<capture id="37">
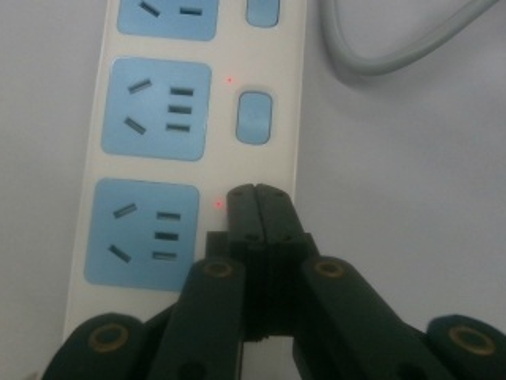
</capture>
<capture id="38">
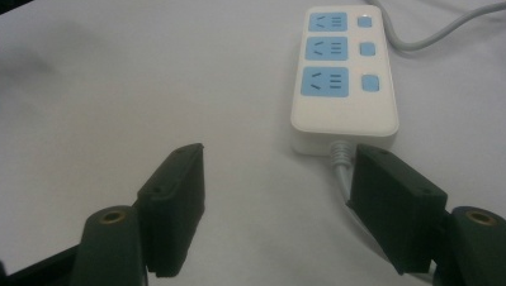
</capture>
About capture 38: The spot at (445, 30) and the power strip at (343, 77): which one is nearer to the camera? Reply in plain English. Between the spot at (445, 30) and the power strip at (343, 77), the one more in the foreground is the power strip at (343, 77).
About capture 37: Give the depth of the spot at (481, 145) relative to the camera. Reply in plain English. The estimated depth of the spot at (481, 145) from the camera is 15.5 cm.
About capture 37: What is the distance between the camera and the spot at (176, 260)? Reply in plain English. The distance from the camera to the spot at (176, 260) is 10.8 cm.
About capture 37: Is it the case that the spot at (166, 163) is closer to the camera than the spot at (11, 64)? Yes.
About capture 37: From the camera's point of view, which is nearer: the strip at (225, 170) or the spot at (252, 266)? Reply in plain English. Comparing the strip at (225, 170) and the spot at (252, 266), the smaller distance from the camera belongs to the spot at (252, 266).
